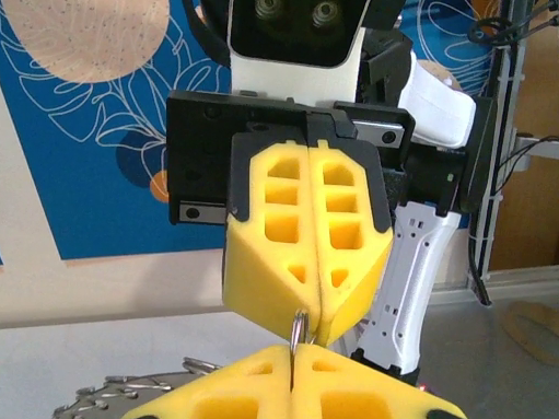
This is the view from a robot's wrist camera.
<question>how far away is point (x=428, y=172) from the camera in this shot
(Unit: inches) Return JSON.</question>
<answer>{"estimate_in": 18.7}</answer>
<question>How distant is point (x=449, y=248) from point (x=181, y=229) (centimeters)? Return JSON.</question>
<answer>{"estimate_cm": 50.8}</answer>
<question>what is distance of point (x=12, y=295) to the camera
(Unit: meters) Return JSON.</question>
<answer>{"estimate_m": 0.852}</answer>
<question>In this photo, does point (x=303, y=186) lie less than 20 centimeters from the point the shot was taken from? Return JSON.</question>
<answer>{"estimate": true}</answer>
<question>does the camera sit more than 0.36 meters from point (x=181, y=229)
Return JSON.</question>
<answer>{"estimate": true}</answer>
